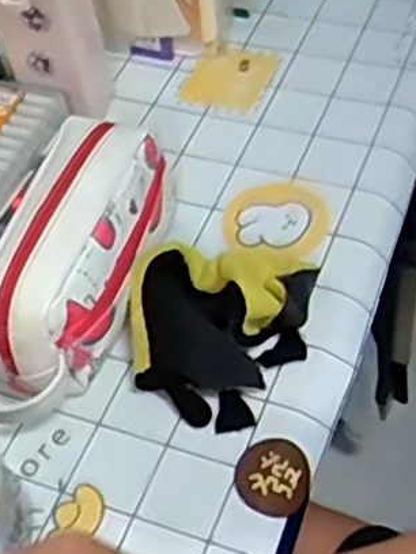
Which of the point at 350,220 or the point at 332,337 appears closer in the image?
the point at 332,337

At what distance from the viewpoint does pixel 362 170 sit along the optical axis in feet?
2.183

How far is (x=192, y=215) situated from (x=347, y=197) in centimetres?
12.2

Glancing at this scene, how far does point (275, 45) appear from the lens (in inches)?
30.92

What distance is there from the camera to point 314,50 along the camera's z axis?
2.522ft

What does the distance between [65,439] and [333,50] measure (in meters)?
0.434

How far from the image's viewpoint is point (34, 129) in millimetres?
674

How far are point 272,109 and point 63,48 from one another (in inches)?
7.08

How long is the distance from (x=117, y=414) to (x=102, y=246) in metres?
0.111

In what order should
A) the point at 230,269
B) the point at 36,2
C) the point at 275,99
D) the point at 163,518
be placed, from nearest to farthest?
the point at 163,518 < the point at 230,269 < the point at 36,2 < the point at 275,99

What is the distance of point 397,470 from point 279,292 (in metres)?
0.907

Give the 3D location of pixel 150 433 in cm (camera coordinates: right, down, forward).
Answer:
(-3.7, 10.1, 54.5)

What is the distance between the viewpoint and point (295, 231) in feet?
2.093

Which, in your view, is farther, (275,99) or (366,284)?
(275,99)

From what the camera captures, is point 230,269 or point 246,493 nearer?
point 246,493

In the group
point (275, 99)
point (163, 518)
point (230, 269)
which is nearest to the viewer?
point (163, 518)

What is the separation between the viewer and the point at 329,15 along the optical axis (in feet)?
2.612

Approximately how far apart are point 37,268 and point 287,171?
241mm

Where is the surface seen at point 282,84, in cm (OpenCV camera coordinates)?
(6.6, -17.0, 74.1)

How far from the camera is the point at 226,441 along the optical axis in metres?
0.534

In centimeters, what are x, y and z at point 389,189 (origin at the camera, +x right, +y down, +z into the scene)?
(14.4, -7.0, 66.1)

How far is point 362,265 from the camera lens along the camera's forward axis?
2.036 feet

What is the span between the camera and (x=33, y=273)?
0.527m
